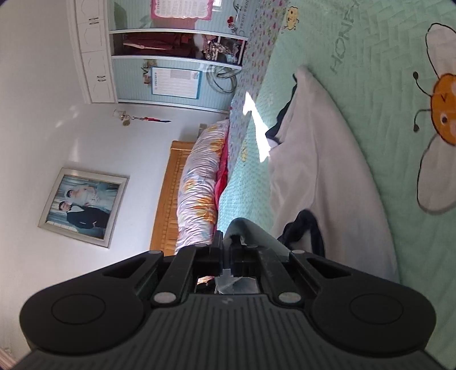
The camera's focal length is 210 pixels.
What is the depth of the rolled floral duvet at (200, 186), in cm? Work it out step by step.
Actual size ≈ 25.5 cm
Edges: (179, 184), (215, 188)
Apparent size = √((215 − 179)² + (188 − 184)²) = 36 px
Depth = focal length × actual size / apparent size = 210 × 25.5 / 36 = 148.8 cm
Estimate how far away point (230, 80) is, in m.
2.20
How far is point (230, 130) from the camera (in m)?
1.50
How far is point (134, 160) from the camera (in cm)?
206.8
